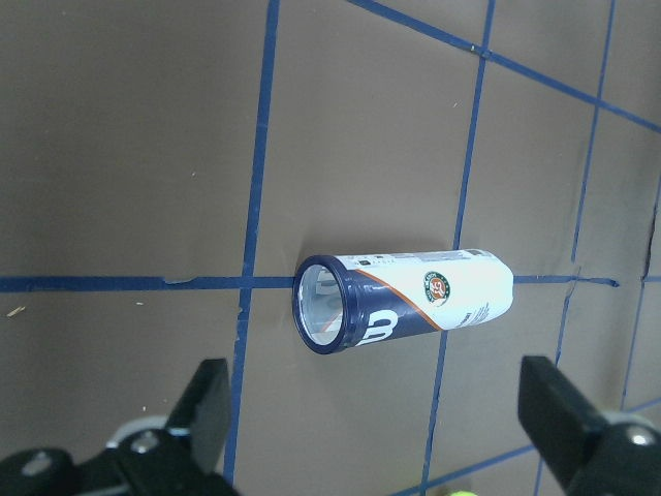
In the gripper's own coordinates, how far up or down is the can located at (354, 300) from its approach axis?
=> 1.6 in down.
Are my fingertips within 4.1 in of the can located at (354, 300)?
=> No.
